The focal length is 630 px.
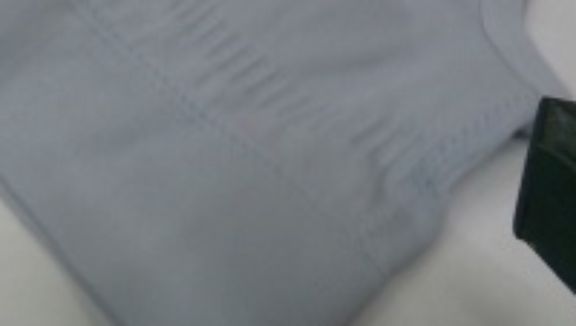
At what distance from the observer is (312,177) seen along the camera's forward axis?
0.178 meters

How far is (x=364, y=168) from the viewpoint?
182 millimetres

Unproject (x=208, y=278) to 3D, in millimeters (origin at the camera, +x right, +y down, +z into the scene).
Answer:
(-20, 28, 157)

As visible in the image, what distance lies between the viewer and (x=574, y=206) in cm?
8.8

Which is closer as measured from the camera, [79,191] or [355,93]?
[79,191]

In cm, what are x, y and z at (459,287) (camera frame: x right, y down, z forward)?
(4.3, 3.2, 17.6)

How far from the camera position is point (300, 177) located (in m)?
0.178

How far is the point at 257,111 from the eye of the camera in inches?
7.44

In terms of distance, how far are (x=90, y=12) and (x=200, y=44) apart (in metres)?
0.038

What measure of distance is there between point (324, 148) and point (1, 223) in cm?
9.5

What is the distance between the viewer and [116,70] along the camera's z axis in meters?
0.188

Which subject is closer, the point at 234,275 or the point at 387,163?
the point at 234,275

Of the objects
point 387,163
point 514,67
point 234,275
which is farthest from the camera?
point 514,67

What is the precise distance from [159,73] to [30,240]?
6.3 centimetres

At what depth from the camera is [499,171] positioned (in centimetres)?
20.0

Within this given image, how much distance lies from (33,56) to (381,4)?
0.397 feet

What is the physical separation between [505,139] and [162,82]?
0.101 metres

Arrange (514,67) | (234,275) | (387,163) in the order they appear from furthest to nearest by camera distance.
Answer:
(514,67) > (387,163) > (234,275)

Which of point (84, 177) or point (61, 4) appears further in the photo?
point (61, 4)

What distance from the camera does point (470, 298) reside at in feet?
0.573

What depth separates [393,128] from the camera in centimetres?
19.1

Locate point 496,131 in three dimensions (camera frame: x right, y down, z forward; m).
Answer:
(0.058, -0.010, 0.188)

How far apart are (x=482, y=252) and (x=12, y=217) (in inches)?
5.17
